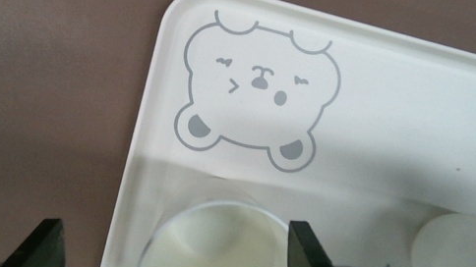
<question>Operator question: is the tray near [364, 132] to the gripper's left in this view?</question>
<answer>no</answer>
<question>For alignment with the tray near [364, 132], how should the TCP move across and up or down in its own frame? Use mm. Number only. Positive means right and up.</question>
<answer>(119, 32)</answer>
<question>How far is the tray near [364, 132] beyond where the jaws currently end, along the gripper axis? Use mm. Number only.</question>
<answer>90</answer>
